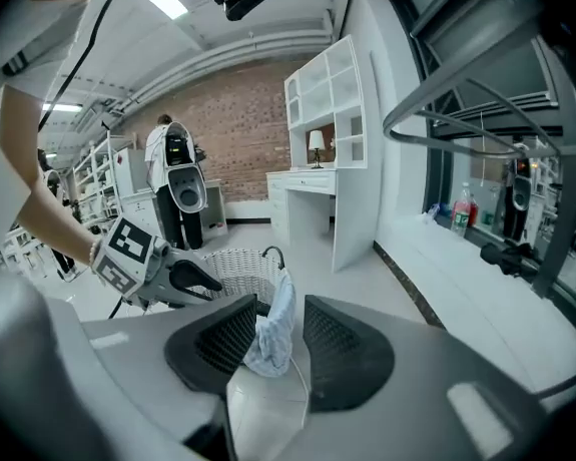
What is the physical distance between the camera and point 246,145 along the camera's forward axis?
1888mm

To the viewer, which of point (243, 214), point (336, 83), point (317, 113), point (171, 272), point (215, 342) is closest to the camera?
point (215, 342)

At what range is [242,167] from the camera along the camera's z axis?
2.016 m

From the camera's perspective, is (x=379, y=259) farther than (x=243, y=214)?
No

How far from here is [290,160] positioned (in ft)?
6.341

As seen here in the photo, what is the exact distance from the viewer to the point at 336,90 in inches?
37.88

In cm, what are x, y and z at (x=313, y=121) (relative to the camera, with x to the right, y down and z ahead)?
(26.6, -108.3, 130.6)

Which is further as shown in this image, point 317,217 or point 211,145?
point 211,145

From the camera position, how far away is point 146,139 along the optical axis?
1861 mm

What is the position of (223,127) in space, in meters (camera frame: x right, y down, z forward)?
(-0.911, -1.473, 1.796)

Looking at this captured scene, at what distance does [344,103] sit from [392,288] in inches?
57.13

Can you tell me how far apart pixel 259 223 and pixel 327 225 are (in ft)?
3.276

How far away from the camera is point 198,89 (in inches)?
60.91

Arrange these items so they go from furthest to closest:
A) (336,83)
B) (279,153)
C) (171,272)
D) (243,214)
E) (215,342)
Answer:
(243,214), (279,153), (336,83), (171,272), (215,342)

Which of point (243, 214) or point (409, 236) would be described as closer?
point (409, 236)

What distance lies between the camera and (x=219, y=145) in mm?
1903

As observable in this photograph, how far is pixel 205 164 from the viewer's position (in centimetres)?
202.6

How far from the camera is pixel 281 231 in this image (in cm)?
161.1

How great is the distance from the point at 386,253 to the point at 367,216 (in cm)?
33.5

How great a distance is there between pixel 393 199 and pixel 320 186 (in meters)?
0.580

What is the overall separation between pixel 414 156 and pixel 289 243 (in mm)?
1300

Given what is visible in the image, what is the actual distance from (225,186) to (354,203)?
187.3 cm

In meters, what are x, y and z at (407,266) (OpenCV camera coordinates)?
(0.769, 0.238, 0.846)
